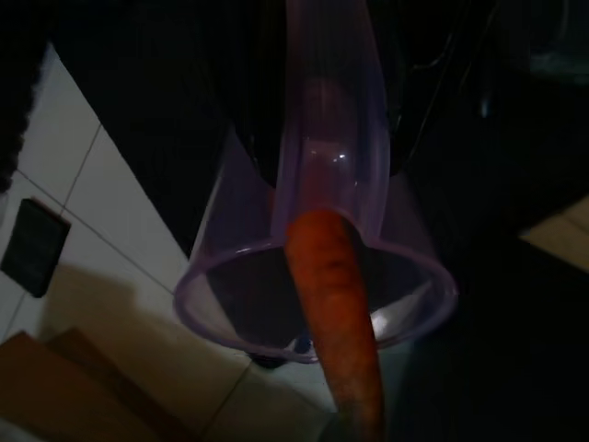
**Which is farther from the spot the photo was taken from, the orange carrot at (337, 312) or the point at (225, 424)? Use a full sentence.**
Comparing the orange carrot at (337, 312) with the point at (225, 424), the object at greater depth is the point at (225, 424).

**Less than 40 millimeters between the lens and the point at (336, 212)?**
No.

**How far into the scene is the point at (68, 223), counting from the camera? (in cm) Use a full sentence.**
The depth of the point at (68, 223) is 92.7 centimeters.

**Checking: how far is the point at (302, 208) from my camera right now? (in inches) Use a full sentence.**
From the lens, the point at (302, 208) is about 3.1 inches away.

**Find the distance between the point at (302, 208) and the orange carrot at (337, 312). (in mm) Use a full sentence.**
In the real scene, the point at (302, 208) and the orange carrot at (337, 312) are separated by 23 millimeters, point to point.

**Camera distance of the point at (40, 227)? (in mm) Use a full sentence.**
Along the camera's viewing axis, the point at (40, 227) is 927 millimeters out.

